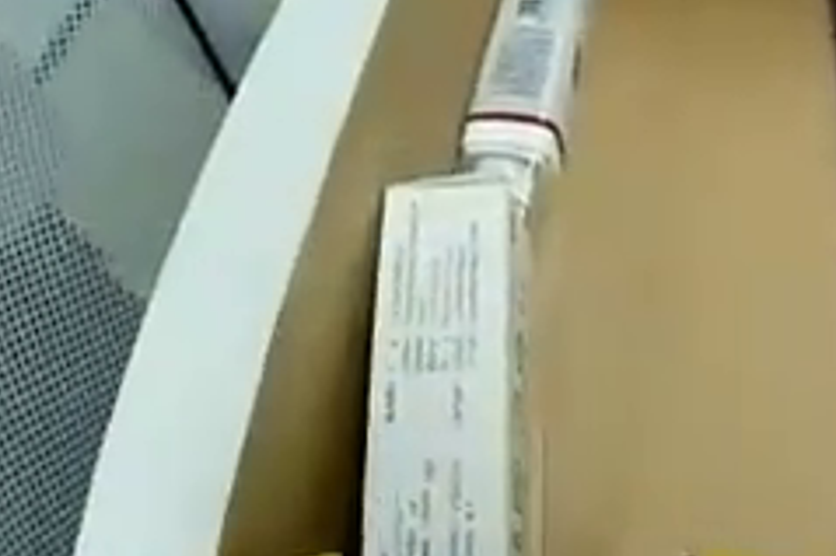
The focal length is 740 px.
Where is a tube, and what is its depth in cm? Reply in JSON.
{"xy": [533, 43], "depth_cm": 22.3}
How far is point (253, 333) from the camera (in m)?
0.224
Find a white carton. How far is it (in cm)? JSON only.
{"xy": [452, 466], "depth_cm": 13.3}
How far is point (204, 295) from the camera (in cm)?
23.3
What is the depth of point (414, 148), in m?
0.180
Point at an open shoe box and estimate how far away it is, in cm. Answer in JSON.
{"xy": [788, 222], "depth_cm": 21.6}
